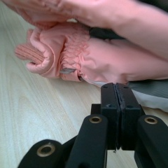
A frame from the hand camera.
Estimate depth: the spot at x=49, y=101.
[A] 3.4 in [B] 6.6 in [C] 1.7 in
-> B
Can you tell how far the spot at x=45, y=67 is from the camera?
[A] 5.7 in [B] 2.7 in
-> A
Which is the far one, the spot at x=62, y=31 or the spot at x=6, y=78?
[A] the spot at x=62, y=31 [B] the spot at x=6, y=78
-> B
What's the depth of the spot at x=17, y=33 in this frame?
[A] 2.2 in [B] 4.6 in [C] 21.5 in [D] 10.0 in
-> D
